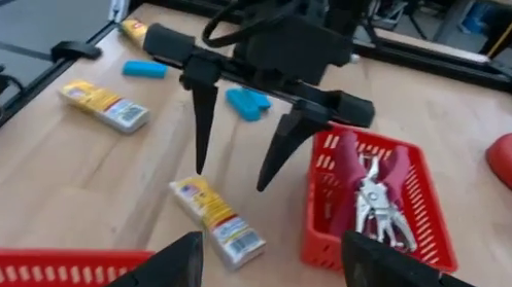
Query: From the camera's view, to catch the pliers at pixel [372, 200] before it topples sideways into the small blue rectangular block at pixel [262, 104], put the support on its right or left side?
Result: left
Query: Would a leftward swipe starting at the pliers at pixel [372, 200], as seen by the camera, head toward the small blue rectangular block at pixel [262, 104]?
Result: yes
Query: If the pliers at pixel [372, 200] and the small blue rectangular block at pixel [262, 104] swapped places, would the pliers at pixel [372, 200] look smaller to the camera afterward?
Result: yes
